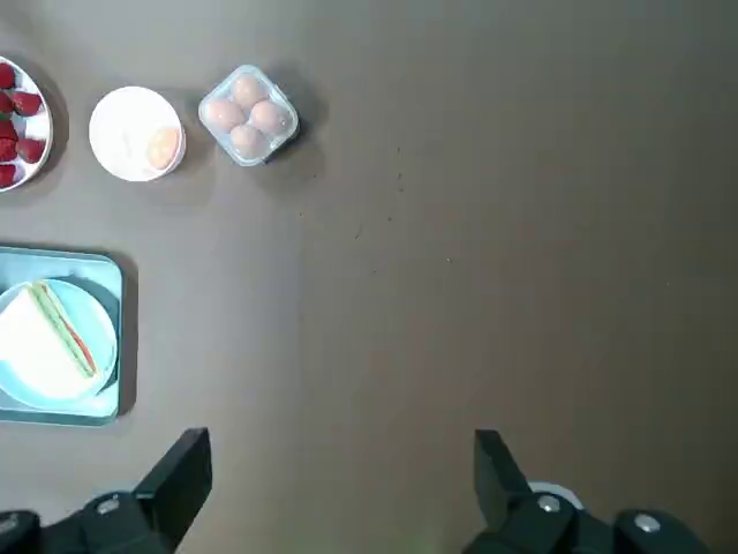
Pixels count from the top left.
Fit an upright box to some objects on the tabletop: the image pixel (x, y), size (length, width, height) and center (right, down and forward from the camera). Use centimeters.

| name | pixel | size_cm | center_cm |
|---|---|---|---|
| clear plastic egg carton | [249, 117] | [10.2, 10.1, 5.8] | [-15.1, -20.4, 58.3] |

